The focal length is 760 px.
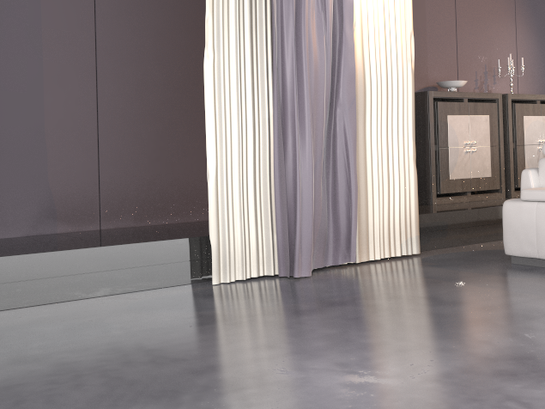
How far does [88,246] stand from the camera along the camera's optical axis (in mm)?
4673

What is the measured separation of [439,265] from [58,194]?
2.77 m

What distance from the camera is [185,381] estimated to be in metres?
2.89

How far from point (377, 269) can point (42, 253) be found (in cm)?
227

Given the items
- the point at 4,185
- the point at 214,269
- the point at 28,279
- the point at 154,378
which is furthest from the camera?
the point at 4,185

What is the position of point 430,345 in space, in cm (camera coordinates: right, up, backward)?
(67, -59, -328)

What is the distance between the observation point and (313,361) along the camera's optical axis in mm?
3100

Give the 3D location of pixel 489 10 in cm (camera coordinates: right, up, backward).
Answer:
(238, 211, -817)

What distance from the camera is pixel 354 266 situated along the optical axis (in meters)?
5.53

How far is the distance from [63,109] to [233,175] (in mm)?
1438

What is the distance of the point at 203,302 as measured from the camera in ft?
14.3

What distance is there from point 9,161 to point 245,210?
1699mm

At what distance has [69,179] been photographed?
18.2 feet

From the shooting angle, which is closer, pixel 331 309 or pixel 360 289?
pixel 331 309

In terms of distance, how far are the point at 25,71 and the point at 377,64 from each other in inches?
101

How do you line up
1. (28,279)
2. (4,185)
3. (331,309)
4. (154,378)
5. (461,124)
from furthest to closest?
1. (461,124)
2. (4,185)
3. (28,279)
4. (331,309)
5. (154,378)

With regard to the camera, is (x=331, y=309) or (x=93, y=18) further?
(x=93, y=18)

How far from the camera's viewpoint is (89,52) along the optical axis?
18.3 ft

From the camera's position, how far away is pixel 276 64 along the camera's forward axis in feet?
16.2

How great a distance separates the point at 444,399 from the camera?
8.50 feet

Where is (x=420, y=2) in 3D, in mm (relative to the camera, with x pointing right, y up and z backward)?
(1495, 2042, -7548)

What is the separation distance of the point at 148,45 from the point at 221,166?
58.8 inches

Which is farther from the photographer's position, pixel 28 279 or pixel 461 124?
pixel 461 124
